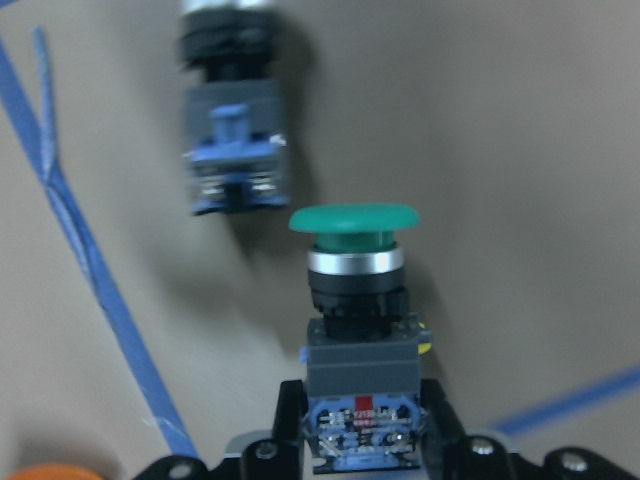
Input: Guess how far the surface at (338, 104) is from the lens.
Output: About 18.7 cm.
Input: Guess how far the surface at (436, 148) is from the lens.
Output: About 19.0 cm.
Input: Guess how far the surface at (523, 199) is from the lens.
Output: About 19.5 cm.
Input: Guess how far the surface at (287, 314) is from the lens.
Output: About 20.1 cm.
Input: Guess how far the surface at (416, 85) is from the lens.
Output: About 18.6 cm.
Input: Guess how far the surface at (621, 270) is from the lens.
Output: About 20.1 cm.
